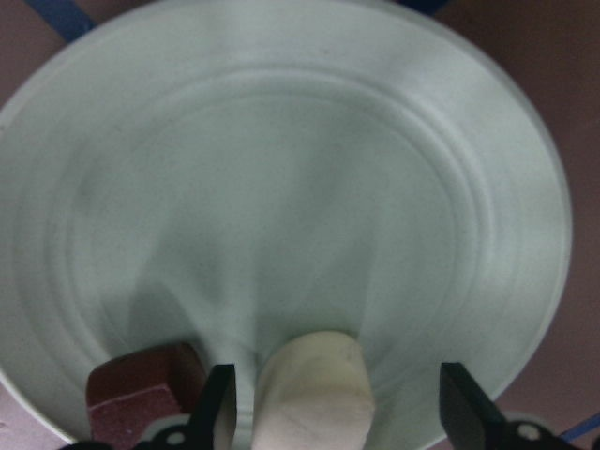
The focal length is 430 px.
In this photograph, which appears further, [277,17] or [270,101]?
[270,101]

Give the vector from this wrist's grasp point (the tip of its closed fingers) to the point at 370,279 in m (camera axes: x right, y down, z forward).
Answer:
(0.015, -0.036, 0.012)

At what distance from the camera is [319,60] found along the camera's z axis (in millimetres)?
126

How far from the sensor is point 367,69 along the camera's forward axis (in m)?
0.13

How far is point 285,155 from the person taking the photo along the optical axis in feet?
0.48

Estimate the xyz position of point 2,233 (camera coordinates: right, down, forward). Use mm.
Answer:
(-92, 3, 131)

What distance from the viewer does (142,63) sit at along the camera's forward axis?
11.5 cm

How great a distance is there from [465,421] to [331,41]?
11.4 centimetres

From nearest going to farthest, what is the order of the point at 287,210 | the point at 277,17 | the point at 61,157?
the point at 277,17
the point at 61,157
the point at 287,210

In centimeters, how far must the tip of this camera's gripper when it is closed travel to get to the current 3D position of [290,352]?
2.2

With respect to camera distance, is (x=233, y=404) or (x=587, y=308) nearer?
(x=233, y=404)

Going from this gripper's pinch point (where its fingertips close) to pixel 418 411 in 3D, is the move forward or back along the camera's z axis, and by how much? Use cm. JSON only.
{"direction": "forward", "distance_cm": 3.3}

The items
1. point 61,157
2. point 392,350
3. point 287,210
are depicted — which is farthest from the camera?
point 392,350

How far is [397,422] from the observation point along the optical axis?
195 mm

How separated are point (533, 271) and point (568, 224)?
0.02m

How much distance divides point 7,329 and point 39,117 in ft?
0.25

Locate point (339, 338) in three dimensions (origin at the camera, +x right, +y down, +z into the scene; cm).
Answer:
(1.4, 4.7, 17.6)

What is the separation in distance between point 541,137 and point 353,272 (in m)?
0.08

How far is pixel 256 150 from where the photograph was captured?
0.14m

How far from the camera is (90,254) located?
6.05 inches

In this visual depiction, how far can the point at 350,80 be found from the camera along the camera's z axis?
132 mm

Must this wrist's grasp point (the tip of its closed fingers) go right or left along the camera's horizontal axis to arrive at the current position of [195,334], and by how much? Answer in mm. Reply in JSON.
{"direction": "left", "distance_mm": 56}

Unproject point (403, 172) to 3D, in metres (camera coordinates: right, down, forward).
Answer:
(0.035, -0.018, 0.152)

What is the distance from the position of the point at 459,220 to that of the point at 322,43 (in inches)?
3.29

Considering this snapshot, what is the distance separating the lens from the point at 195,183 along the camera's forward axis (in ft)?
0.48

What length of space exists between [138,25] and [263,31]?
3.1cm
